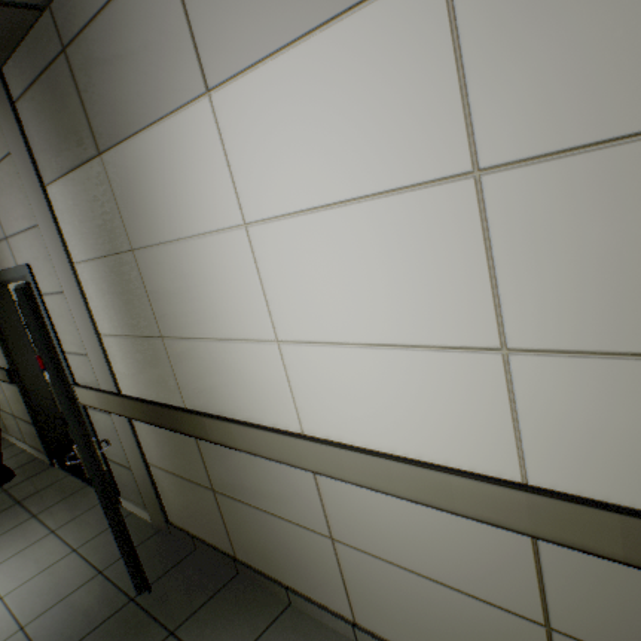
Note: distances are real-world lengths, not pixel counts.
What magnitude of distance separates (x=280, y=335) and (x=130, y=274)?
1.20 m

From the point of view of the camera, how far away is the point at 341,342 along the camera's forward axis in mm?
1773

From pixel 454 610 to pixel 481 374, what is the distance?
3.53 ft

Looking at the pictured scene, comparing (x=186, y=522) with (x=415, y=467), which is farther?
(x=186, y=522)

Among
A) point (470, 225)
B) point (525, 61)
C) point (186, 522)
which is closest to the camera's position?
point (525, 61)

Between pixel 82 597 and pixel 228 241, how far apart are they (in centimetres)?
278

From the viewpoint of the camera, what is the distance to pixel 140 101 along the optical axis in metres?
2.12

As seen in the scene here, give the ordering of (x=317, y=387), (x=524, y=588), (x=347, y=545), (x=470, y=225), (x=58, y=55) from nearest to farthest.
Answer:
(x=470, y=225) → (x=524, y=588) → (x=317, y=387) → (x=347, y=545) → (x=58, y=55)

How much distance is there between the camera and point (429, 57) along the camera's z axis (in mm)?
1199

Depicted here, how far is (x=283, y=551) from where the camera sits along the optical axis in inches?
104

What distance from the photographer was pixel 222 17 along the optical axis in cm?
163

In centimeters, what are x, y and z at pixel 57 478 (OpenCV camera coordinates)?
(-276, 167, 523)

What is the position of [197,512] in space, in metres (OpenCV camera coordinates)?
(-0.82, 1.29, 3.27)

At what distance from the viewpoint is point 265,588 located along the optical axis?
2906 millimetres

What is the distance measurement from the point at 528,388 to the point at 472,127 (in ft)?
2.39

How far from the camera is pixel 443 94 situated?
1.21 m

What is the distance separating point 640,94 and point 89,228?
9.20ft

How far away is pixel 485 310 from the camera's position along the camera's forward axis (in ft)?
4.36

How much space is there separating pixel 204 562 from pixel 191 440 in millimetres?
968

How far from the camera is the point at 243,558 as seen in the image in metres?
3.03

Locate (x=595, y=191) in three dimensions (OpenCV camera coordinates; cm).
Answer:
(63, -29, 104)

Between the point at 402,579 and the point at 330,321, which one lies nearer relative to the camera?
the point at 330,321

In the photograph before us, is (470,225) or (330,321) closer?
(470,225)
